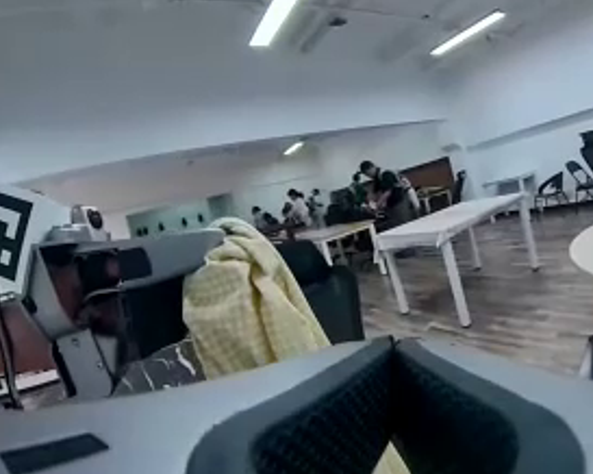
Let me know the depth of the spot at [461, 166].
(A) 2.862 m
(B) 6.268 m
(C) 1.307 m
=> B
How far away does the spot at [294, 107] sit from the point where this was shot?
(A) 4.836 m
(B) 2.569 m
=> A
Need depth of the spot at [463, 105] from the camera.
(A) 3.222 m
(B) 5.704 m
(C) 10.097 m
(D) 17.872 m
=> B
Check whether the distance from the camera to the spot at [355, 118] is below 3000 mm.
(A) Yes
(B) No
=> B
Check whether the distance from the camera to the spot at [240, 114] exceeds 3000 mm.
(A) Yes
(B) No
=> A
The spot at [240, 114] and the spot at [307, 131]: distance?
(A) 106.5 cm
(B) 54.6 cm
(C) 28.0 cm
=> A
